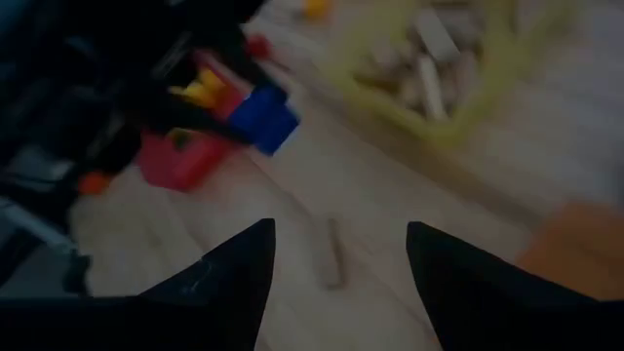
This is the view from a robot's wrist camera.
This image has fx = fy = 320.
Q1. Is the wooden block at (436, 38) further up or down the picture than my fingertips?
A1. Up.

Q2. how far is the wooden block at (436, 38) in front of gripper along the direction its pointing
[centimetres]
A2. 28.4

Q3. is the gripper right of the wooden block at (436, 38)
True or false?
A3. False.

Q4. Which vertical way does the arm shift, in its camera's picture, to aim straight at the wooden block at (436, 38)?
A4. up

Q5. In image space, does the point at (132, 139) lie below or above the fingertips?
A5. Above.

